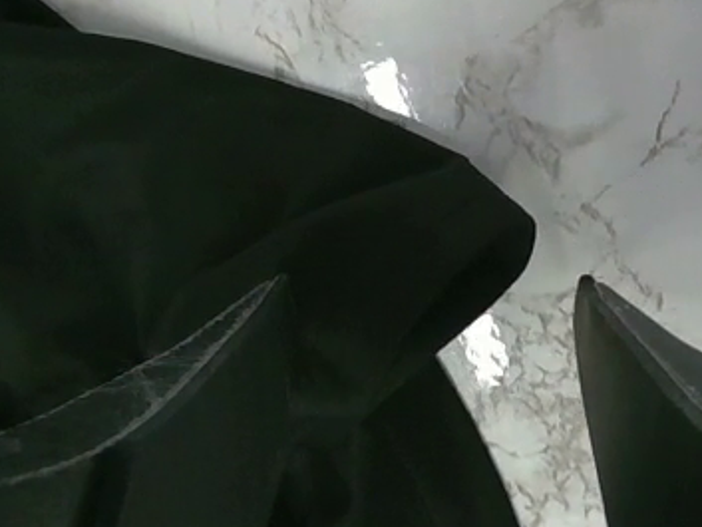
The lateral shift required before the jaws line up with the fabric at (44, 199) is 9 cm to the left.
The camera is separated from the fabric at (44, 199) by 17 cm.
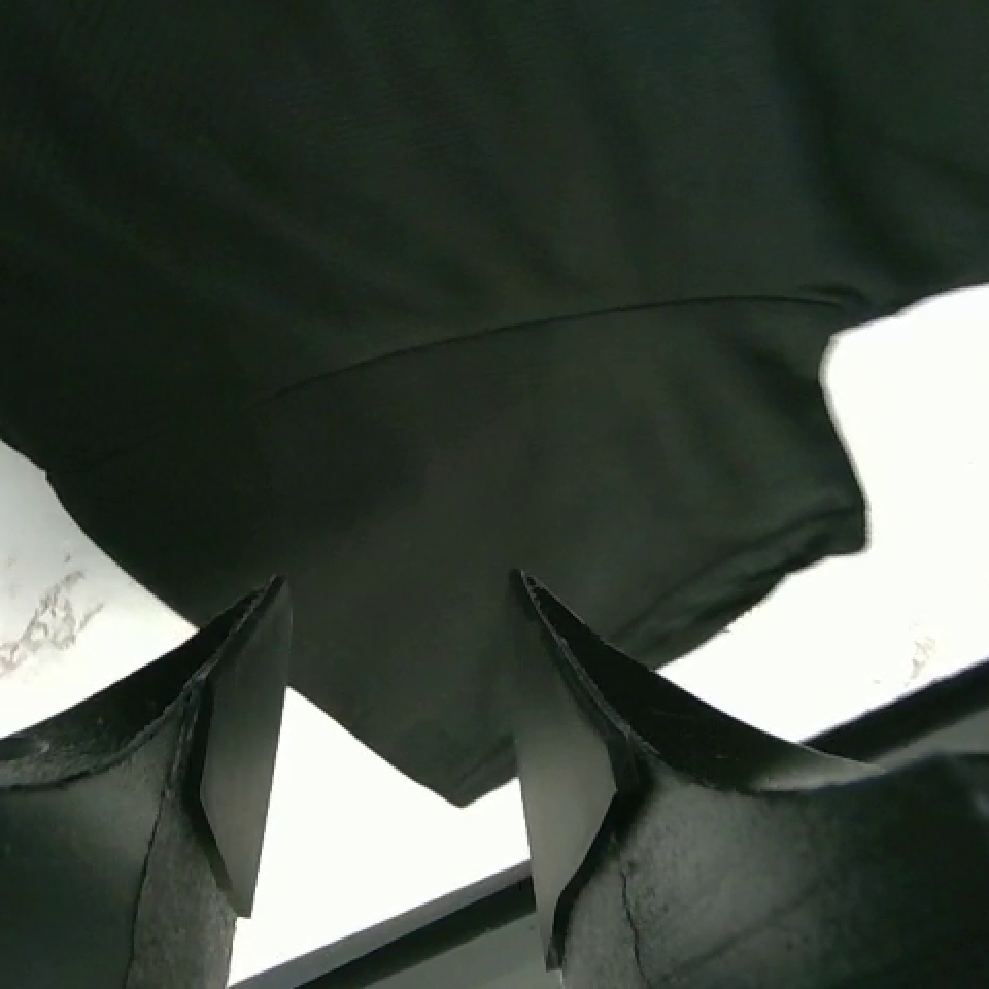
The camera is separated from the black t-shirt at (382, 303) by 15 cm.
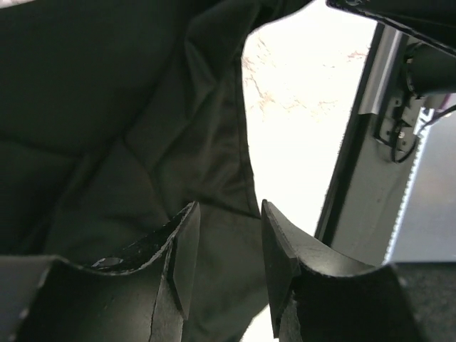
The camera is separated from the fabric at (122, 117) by 20 cm.
